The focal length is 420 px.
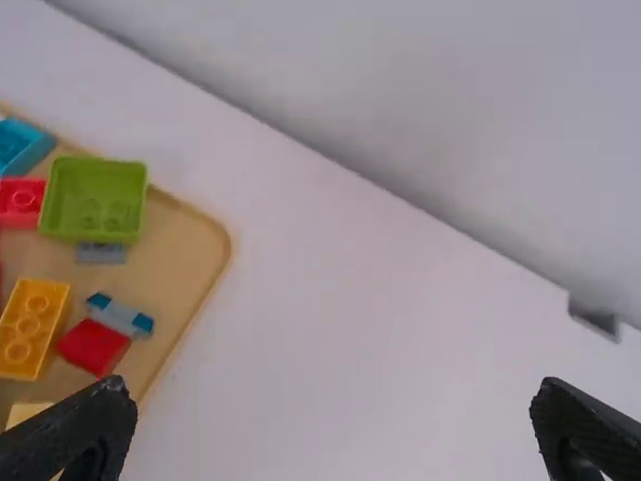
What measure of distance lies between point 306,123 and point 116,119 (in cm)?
18.6

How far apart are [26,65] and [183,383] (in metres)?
0.331

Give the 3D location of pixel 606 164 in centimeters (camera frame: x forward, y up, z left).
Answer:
(35.6, 6.5, -24.7)

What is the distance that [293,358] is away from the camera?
34.0cm

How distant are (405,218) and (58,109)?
0.344 meters

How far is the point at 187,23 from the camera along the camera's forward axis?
1.373 ft

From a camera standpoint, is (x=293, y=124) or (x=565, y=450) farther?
(x=293, y=124)

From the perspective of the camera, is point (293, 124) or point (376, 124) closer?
point (376, 124)

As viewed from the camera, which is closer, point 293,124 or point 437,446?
point 437,446

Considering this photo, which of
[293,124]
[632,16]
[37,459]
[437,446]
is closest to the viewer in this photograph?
[37,459]

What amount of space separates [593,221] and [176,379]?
1.326 feet

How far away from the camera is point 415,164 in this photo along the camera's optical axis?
0.440 metres

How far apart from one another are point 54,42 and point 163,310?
0.300 m

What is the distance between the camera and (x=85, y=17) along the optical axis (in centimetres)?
46.4

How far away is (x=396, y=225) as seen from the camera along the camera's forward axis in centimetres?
43.2

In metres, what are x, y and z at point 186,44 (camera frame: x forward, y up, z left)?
(0.439, 0.202, 0.138)

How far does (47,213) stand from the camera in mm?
294

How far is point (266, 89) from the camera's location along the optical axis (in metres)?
0.443

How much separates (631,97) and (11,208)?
0.469m

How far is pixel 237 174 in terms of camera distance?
0.407m

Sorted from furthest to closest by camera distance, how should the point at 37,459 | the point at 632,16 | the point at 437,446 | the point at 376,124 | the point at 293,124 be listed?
the point at 293,124
the point at 376,124
the point at 437,446
the point at 632,16
the point at 37,459

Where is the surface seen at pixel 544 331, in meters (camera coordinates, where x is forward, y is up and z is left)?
(0.421, -0.093, -0.228)

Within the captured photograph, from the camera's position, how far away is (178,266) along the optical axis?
1.133ft
